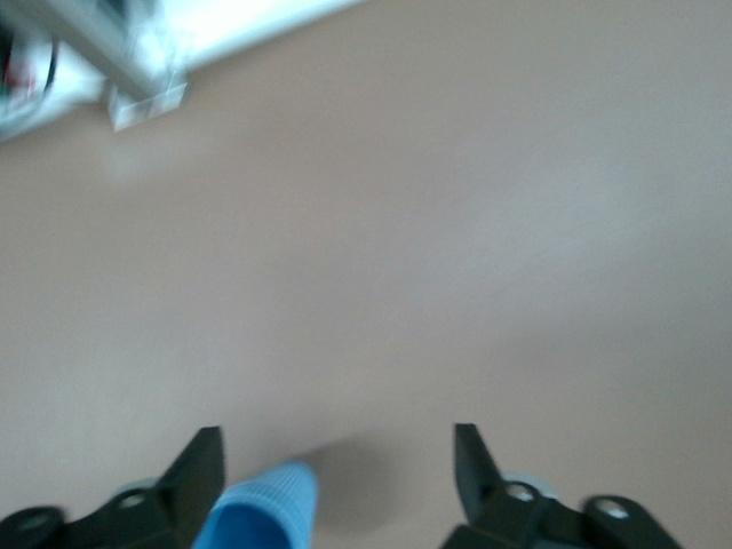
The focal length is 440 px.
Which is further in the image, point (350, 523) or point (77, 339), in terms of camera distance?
point (77, 339)

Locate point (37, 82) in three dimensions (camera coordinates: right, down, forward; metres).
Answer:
(-0.348, -0.203, 0.460)

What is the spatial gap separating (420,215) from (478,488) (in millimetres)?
343

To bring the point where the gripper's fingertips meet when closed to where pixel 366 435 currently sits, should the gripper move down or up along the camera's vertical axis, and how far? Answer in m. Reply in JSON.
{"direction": "down", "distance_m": 0.091}

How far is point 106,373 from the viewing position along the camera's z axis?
44.5 centimetres

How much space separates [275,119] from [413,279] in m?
0.221

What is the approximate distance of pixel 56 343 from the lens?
0.453 m

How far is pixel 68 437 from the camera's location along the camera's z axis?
1.448 feet

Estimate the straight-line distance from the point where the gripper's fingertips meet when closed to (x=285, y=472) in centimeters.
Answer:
25.7

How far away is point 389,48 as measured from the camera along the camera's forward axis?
460mm

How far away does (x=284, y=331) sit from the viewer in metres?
0.437

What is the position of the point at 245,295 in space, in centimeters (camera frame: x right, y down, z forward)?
(-12.4, 1.9, 44.4)

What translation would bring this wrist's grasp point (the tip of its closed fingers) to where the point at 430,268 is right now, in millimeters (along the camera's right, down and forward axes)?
(71, -68, 269)

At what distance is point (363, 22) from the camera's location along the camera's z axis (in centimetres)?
46.5

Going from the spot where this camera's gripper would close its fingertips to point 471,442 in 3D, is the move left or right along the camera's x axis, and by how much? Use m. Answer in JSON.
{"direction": "right", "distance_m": 0.042}

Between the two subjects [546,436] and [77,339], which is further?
[77,339]

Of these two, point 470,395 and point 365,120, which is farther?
point 365,120

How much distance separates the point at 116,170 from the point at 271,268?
0.202 m

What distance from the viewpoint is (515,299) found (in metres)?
0.423

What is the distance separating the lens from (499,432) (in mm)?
411

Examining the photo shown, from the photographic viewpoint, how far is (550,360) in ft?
1.361

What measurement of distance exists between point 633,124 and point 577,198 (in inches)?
3.71

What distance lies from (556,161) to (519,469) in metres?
0.296

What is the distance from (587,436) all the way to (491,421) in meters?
0.088

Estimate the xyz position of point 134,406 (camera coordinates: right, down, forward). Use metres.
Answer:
(-0.235, 0.131, 0.440)
